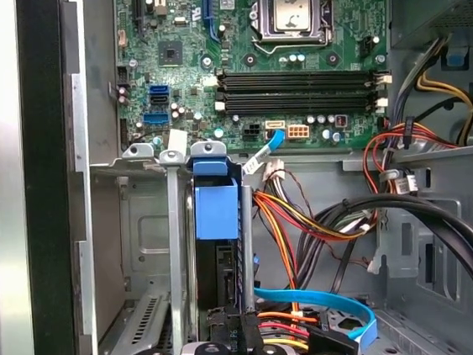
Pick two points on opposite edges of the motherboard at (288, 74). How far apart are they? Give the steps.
Physical size ≈ 23.9 cm
Endpoints: (117, 74), (386, 74)
Size in the image = 386 - 117 = 269 px
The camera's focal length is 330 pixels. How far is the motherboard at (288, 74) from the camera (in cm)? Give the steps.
Depth = focal length × physical size / size in the image = 330 × 23.9 / 269 = 29.3 cm
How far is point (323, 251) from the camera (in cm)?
32.5
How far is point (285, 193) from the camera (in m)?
0.30
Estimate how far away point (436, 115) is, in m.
0.32
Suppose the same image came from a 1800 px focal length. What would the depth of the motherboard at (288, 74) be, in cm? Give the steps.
Depth = focal length × physical size / size in the image = 1800 × 23.9 / 269 = 159.9 cm
